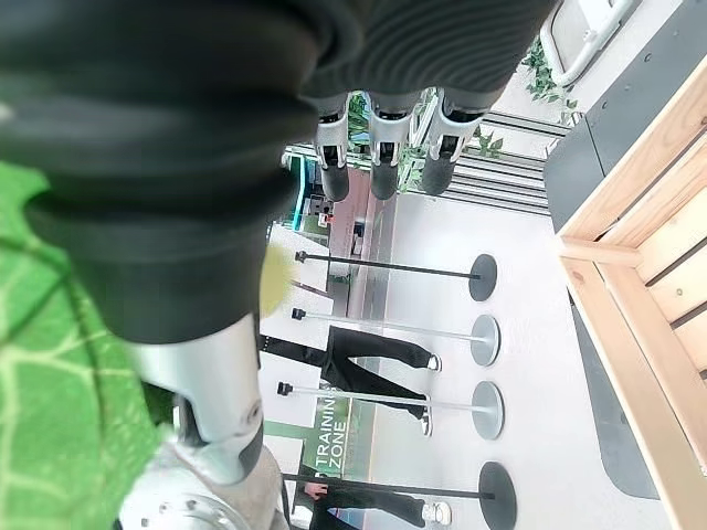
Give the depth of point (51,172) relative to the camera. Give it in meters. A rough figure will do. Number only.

0.05

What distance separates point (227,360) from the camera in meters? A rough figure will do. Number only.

0.08

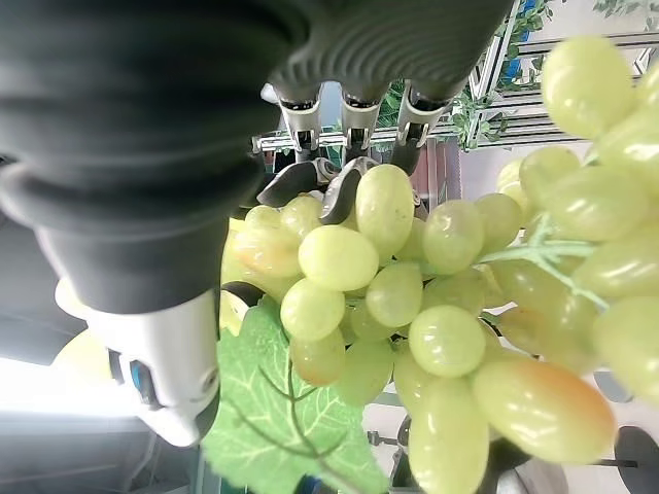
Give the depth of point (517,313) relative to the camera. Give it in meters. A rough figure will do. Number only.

0.12

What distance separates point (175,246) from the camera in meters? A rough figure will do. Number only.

0.06

